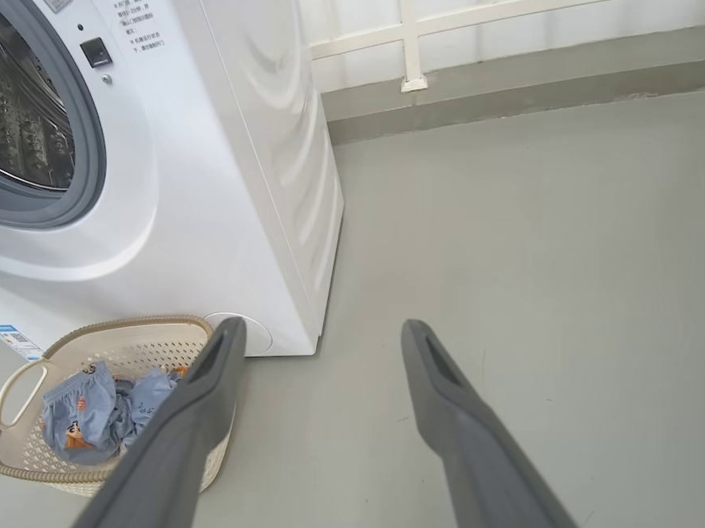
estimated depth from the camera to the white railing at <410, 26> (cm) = 100.4
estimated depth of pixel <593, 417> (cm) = 46.0
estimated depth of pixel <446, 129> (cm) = 106.0
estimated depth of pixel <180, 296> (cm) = 50.5
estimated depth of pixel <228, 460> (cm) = 49.3
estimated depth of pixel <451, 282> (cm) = 65.5
